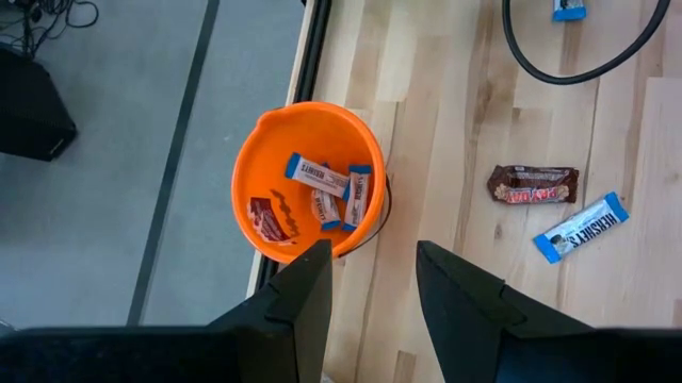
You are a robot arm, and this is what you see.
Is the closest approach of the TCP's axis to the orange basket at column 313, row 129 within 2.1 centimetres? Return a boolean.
False
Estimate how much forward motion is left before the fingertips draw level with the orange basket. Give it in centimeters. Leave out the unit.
30.4
